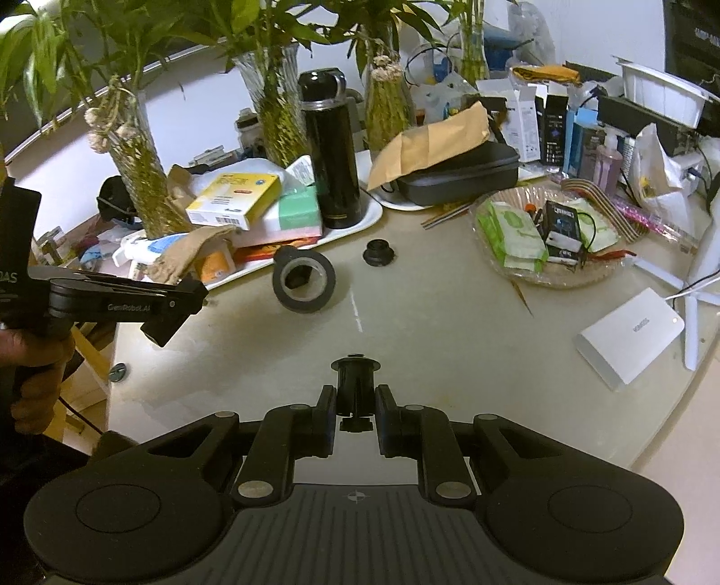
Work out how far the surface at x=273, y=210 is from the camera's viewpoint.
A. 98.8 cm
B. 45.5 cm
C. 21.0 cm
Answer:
B
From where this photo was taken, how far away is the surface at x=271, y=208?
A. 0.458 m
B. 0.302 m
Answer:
A
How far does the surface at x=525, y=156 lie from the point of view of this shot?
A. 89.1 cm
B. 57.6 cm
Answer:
B
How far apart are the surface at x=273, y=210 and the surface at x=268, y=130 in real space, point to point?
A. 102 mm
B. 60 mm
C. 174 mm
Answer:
C
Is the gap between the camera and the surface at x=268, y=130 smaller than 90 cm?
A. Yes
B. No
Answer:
A
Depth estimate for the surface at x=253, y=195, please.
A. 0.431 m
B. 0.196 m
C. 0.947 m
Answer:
A
